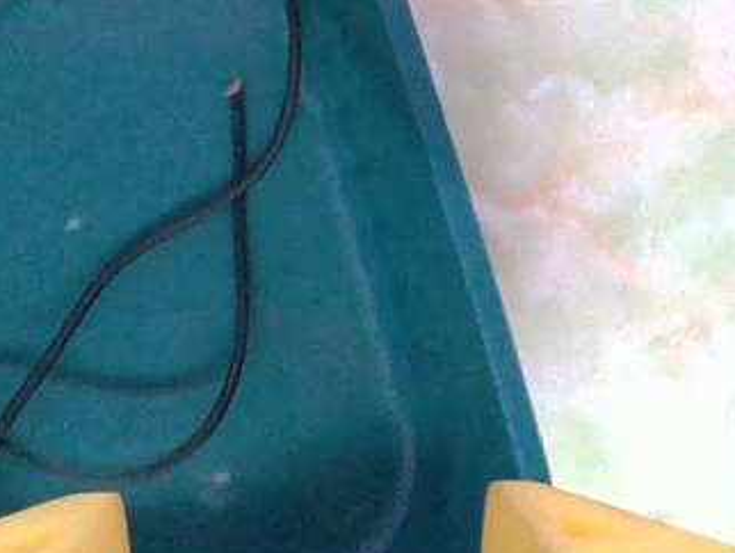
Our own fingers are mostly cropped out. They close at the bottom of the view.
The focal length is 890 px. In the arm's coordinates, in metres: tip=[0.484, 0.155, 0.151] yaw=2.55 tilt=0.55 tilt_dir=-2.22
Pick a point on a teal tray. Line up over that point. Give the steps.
Teal tray: at (55, 90)
Where the gripper would land: (285, 387)
Gap right in the image ≈ -0.057 m
Gap up in the image ≈ 0.076 m
Image right, in the arm's axes = (cos(yaw), sin(yaw)) = (cos(2.55), sin(2.55)) = (-0.830, 0.558)
Image up, in the arm's axes = (-sin(yaw), cos(yaw)) = (-0.558, -0.830)
Move = gap right · image right + gap up · image up = -0.057 · (-0.830, 0.558) + 0.076 · (-0.558, -0.830) = (0.005, -0.095) m
Goal = tip + move = (0.484, 0.155) + (0.005, -0.095) = (0.489, 0.060) m
Distance to move = √(0.005² + (-0.095)²) = 0.095 m
Lined up before the move (within 0.02 m)? 0.095 ≥ 0.02, so no
